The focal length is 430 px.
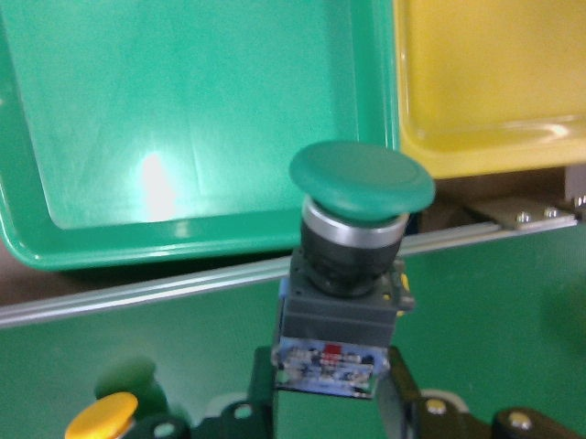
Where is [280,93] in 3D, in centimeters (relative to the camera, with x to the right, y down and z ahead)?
(-0.9, -7.8, 26.4)

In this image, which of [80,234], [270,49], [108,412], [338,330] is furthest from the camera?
[80,234]

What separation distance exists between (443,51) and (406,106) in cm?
4.0

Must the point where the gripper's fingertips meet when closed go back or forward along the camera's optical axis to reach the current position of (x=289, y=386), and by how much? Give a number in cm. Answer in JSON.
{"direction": "back", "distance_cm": 2.7}

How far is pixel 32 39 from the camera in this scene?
25.8cm

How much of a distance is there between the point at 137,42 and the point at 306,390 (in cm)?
22.7

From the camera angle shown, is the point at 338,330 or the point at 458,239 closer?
the point at 338,330

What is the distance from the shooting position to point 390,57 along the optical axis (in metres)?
0.23

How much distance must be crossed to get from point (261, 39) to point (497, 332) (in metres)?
0.22

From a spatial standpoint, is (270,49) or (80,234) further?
(80,234)

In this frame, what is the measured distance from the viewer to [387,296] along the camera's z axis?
0.12m

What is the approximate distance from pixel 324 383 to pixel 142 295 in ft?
0.46

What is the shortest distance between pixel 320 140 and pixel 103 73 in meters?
0.14

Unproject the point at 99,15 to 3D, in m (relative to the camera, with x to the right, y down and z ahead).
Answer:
(-0.118, -0.123, 0.255)

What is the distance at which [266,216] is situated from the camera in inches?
10.93

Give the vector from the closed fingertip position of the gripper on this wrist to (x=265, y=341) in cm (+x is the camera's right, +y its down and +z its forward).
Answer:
(-2.8, 0.9, 7.3)

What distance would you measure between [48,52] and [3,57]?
2.6cm

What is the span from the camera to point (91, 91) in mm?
265

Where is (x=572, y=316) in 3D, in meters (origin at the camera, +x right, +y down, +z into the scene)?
(0.150, 0.053, 0.229)

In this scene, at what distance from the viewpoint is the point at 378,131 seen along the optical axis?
0.814 ft

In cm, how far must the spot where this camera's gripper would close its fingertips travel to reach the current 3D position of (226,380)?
9.9

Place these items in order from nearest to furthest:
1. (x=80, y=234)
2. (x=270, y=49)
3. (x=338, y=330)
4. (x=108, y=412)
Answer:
1. (x=338, y=330)
2. (x=108, y=412)
3. (x=270, y=49)
4. (x=80, y=234)

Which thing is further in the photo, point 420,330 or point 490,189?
point 490,189

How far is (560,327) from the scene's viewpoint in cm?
23.0

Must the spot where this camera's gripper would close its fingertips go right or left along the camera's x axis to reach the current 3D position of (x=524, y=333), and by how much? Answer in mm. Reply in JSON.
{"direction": "right", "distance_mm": 113}

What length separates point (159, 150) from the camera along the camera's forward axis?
273 millimetres

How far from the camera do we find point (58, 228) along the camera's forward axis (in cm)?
28.3
